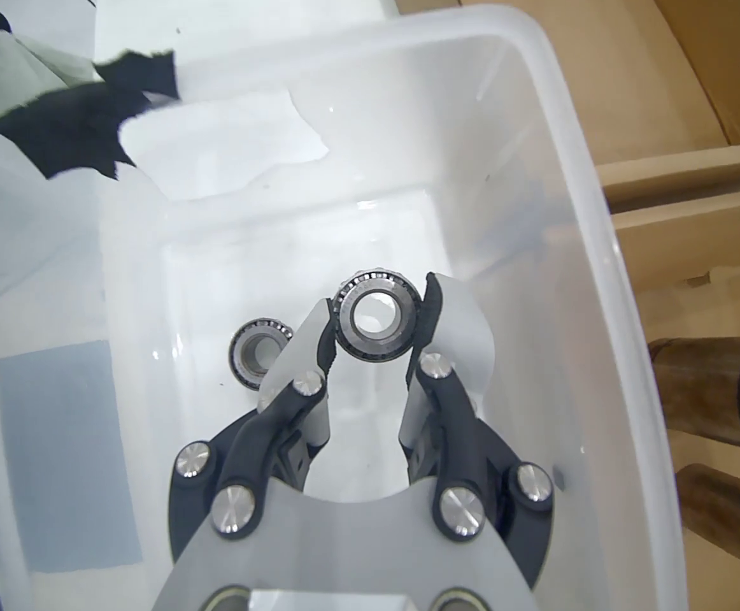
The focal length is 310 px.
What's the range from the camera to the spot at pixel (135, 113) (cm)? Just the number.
9.2
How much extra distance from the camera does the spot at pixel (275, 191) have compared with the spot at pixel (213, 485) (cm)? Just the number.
9.2
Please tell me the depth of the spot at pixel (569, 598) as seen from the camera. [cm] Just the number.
12.1
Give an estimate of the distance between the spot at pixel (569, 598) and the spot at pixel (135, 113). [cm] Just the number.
25.0
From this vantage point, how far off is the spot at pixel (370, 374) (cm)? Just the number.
17.3
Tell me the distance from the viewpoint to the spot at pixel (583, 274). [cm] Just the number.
8.6
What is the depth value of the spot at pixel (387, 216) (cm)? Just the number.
18.2
